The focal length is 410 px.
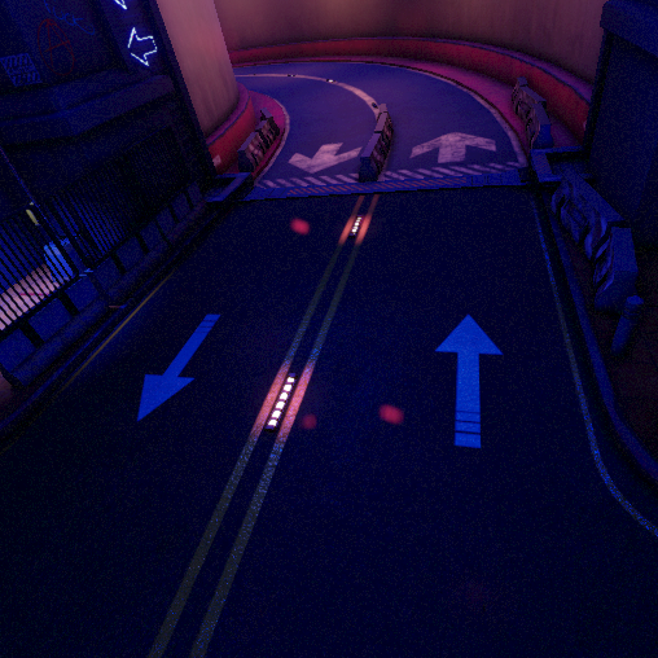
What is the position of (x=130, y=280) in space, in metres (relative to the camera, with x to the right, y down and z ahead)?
(-5.06, -1.26, 10.66)

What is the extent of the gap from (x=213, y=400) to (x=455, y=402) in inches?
165

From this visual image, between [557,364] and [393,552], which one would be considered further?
[557,364]

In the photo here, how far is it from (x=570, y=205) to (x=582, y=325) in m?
3.67

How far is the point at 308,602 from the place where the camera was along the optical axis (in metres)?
4.93

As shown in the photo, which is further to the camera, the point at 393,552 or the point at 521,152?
the point at 521,152

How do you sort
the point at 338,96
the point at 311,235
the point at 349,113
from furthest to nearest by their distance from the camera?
the point at 338,96, the point at 349,113, the point at 311,235

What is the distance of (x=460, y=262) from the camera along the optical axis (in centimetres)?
940

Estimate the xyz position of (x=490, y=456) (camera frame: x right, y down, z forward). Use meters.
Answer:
(2.25, 1.76, 5.81)

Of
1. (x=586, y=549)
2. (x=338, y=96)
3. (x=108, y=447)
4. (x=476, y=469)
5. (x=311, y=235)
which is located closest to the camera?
(x=586, y=549)

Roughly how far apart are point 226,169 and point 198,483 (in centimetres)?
1424

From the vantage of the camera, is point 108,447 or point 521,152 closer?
point 108,447

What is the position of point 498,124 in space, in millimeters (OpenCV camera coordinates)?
(6779, -8194, 16012)

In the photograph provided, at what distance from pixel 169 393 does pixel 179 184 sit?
7.61 m

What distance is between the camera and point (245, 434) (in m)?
6.88

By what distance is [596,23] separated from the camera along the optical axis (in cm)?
1260

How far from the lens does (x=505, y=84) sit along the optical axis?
65.2 ft

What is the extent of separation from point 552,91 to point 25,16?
1674cm

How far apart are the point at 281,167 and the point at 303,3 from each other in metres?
32.7

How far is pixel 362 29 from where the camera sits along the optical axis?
34.6m

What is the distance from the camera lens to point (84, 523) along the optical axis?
623 cm

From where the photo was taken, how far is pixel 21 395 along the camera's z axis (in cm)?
836

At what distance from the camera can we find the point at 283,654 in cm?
462
